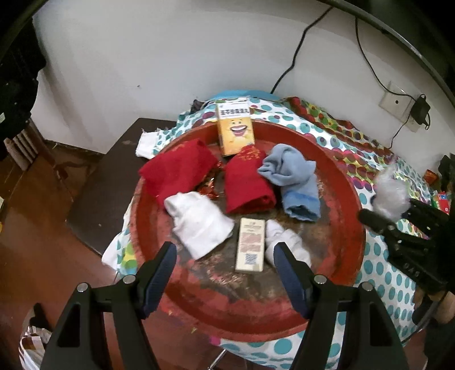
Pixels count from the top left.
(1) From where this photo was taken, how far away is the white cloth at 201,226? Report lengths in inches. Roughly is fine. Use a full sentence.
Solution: Looking through the camera, the white cloth at 201,226 is about 7 in away.
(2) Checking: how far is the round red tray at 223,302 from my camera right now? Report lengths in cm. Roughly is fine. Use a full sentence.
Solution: Relative to the camera, the round red tray at 223,302 sits at a depth of 17 cm.
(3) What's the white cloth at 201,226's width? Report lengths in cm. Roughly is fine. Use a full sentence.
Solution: From the image, the width of the white cloth at 201,226 is estimated at 6 cm.
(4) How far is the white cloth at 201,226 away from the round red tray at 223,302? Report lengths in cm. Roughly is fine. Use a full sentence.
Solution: A straight line from the white cloth at 201,226 to the round red tray at 223,302 would be 9 cm long.
